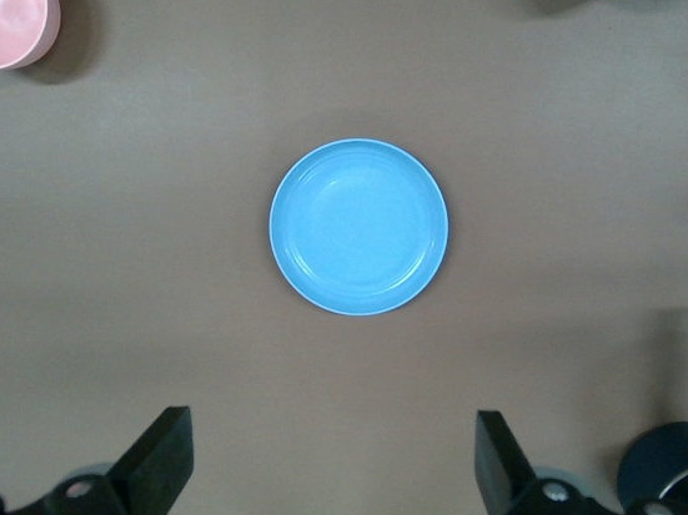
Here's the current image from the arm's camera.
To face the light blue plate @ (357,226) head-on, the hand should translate 0.0 centimeters right and 3.7 centimeters up.
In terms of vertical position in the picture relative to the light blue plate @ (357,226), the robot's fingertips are further down.
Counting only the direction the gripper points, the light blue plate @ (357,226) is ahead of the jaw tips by 39.9 centimeters.
